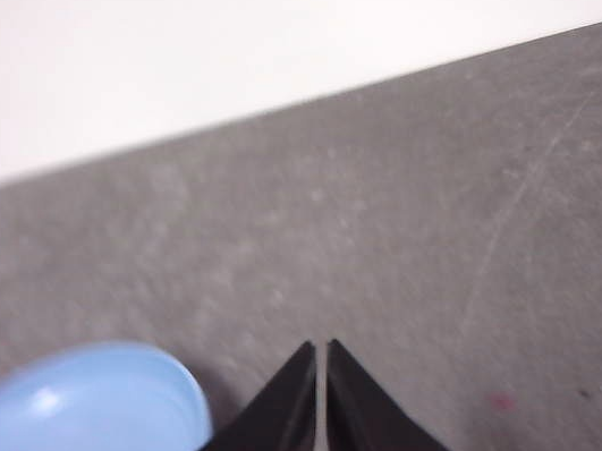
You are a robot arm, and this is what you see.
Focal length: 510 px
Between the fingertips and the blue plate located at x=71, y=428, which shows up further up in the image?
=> The fingertips.
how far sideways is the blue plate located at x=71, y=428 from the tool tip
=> Left by 145 mm.
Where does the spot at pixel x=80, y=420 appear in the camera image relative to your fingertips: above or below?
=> Below.
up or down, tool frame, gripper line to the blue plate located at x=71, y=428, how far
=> Down by 143 mm.
